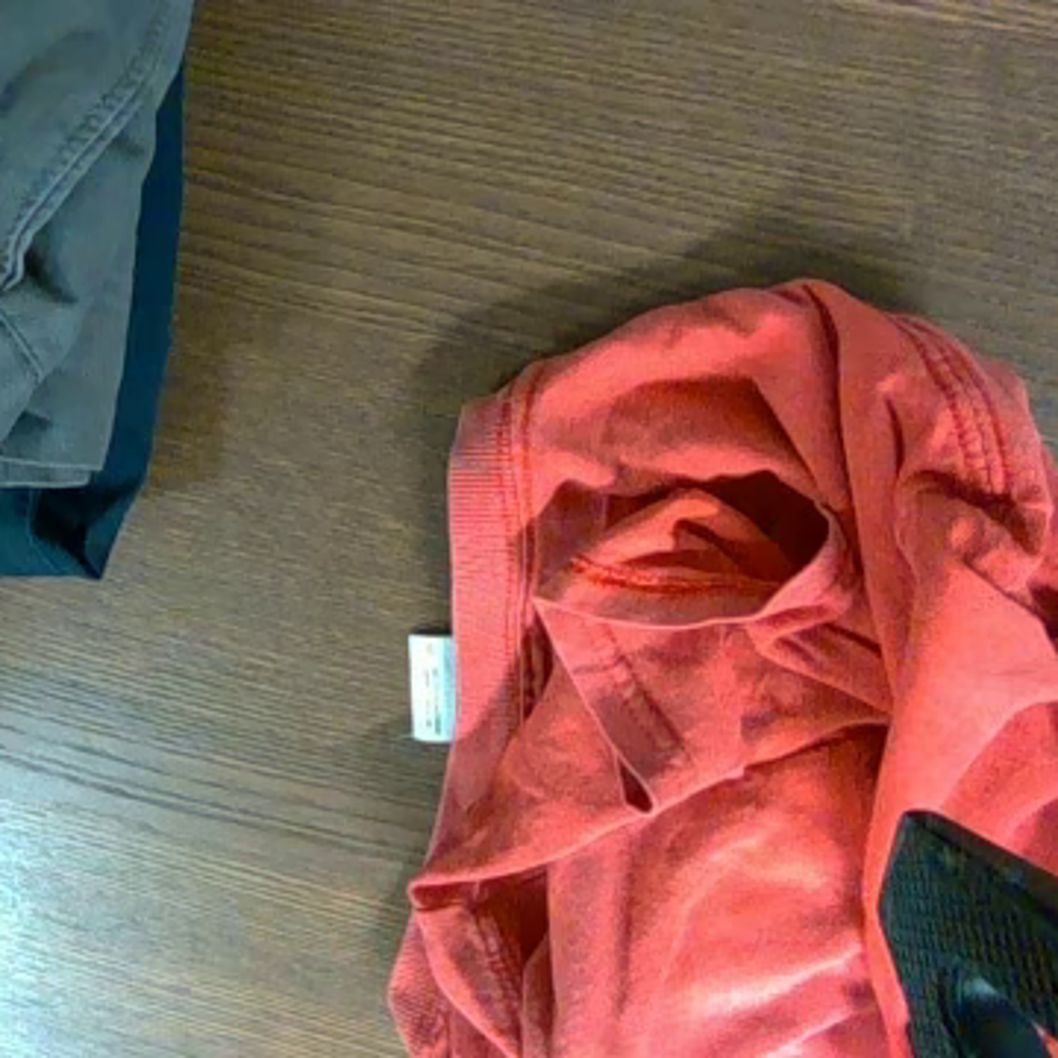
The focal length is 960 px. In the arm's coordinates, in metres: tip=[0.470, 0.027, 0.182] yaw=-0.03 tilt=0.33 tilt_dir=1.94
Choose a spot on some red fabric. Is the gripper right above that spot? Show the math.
Red fabric: pixel (815, 630)
Spot straight below the gripper: (508, 565)
Gap right in the picture ≈ 0.081 m
Gap up in the picture ≈ -0.015 m
Picture right, in the arm's axes = (cos(yaw), sin(yaw)) = (cos(-0.03), sin(-0.03)) = (1.000, -0.030)
Picture up, in the arm's axes = (-sin(yaw), cos(yaw)) = (0.030, 1.000)
Move = gap right · picture right + gap up · picture up = 0.081 · (1.000, -0.030) + (-0.015) · (0.030, 1.000) = (0.081, -0.017) m
Target = tip + move = (0.470, 0.027) + (0.081, -0.017) = (0.551, 0.010) m
Distance to move = √(0.081² + (-0.017)²) = 0.083 m
Lined up (within 0.02 m)? 0.083 ≥ 0.02, so no
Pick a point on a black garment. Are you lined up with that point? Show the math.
Black garment: pixel (19, 530)
Spot straight below the gripper: (508, 565)
Gap right in the picture ≈ -0.123 m
Gap up in the picture ≈ 0.010 m
Picture right, in the arm's axes = (cos(yaw), sin(yaw)) = (cos(-0.03), sin(-0.03)) = (1.000, -0.030)
Picture up, in the arm's axes = (-sin(yaw), cos(yaw)) = (0.030, 1.000)
Move = gap right · picture right + gap up · picture up = -0.123 · (1.000, -0.030) + 0.010 · (0.030, 1.000) = (-0.123, 0.014) m
Target = tip + move = (0.470, 0.027) + (-0.123, 0.014) = (0.347, 0.041) m
Distance to move = √((-0.123)² + 0.014²) = 0.124 m
Lined up (within 0.02 m)? 0.124 ≥ 0.02, so no
